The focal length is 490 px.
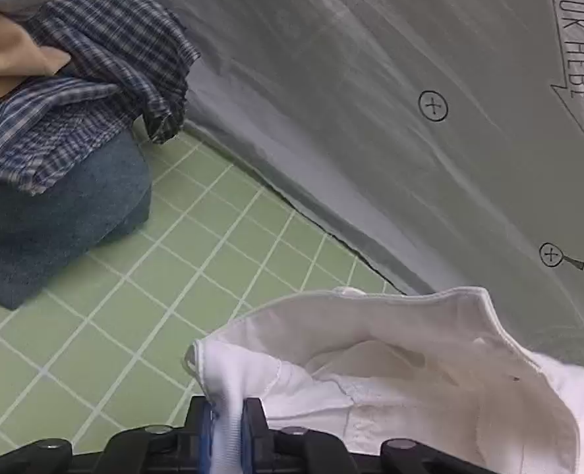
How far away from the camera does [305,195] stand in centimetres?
48.9

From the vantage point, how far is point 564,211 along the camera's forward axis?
0.421 meters

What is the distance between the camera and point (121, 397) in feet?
0.870

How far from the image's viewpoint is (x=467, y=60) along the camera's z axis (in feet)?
1.275

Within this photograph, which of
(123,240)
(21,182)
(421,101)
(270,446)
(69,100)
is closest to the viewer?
(270,446)

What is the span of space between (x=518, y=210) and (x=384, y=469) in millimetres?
414

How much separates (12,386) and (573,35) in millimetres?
463

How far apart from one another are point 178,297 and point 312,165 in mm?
215

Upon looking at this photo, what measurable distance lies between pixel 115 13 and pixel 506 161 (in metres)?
0.351

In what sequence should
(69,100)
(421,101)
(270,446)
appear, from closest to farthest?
(270,446) → (69,100) → (421,101)

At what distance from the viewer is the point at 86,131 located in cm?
30.6

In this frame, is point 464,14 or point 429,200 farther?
point 429,200

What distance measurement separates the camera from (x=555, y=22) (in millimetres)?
329

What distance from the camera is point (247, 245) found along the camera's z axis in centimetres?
41.7

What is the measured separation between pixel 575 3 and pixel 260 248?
341 mm

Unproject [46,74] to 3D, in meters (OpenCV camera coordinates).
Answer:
(-0.152, -0.109, 0.278)

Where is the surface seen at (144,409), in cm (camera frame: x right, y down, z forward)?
(-8.5, 10.0, 26.8)

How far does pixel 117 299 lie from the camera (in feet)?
1.018

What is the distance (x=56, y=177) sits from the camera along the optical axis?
25.7 cm

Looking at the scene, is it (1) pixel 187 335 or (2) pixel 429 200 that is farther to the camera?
(2) pixel 429 200

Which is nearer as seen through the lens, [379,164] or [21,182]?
[21,182]

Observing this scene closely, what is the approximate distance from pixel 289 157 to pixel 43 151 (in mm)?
277

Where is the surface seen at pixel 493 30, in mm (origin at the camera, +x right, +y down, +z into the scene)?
(170, -173, 362)
